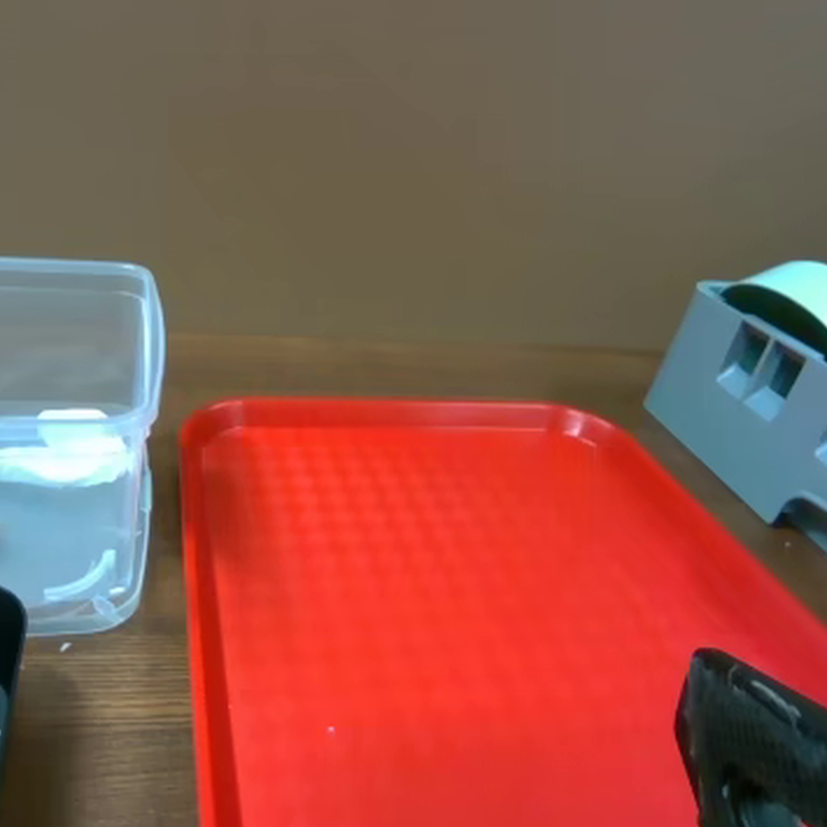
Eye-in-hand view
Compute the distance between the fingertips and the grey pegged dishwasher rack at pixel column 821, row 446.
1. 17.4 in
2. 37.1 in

1

